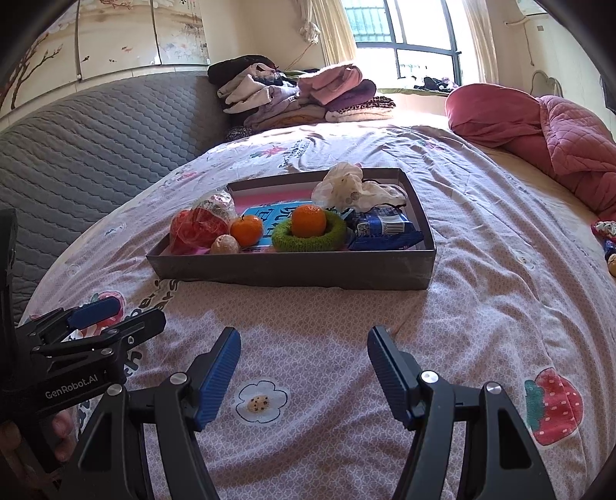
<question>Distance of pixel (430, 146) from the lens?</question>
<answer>I'd say 47.8 centimeters.</answer>
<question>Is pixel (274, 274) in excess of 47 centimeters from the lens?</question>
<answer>no</answer>
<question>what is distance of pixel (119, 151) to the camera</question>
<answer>About 60.5 centimeters from the camera.</answer>
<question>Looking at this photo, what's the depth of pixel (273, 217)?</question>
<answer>It's roughly 30.9 centimeters from the lens.</answer>
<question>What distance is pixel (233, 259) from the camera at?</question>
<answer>Somewhere near 20.0 centimeters.</answer>
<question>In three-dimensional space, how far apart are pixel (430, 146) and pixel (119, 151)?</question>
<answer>roughly 104.0 centimeters</answer>
